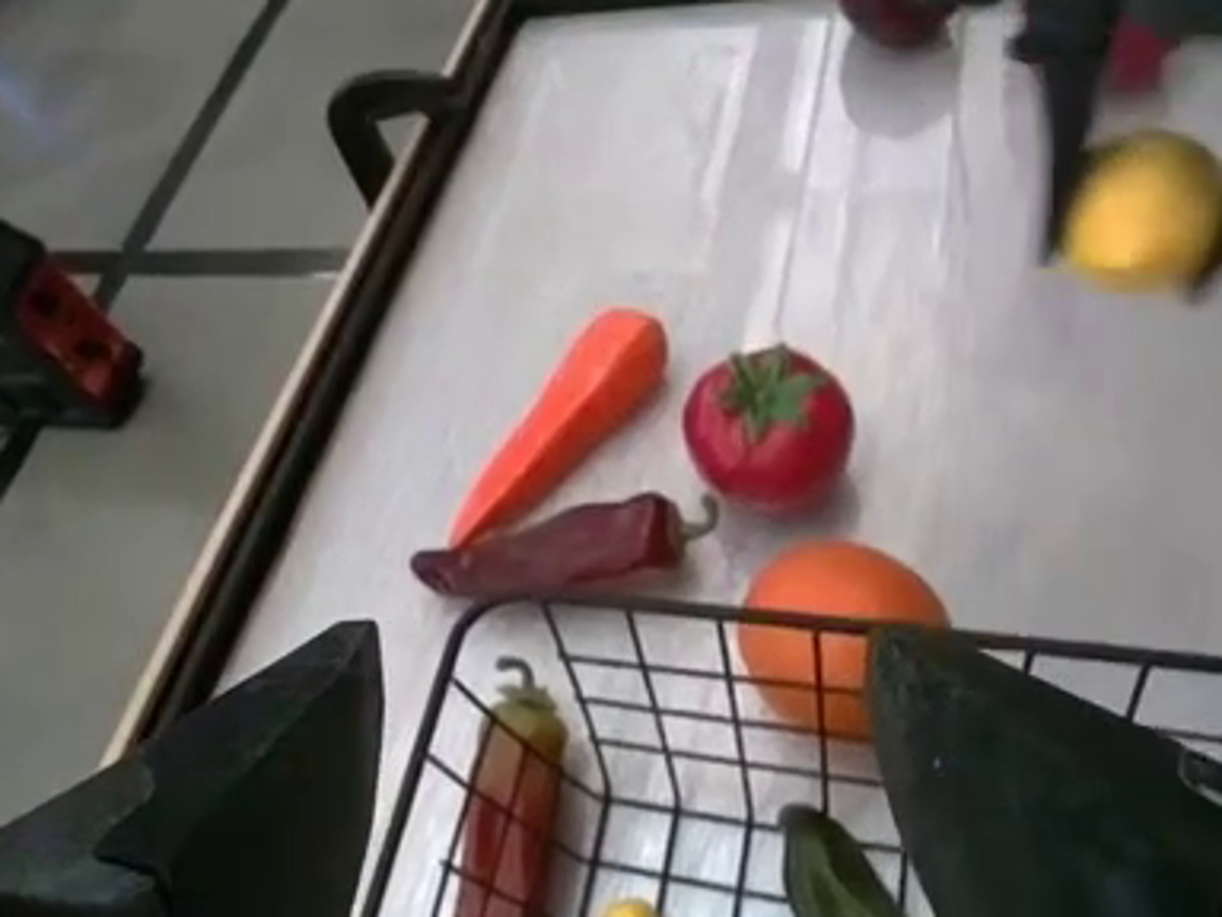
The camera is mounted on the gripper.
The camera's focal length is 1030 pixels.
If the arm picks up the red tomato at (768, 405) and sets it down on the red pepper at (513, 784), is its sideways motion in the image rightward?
no

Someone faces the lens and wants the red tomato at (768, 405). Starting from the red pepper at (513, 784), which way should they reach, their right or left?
left

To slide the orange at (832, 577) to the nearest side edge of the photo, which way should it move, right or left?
right

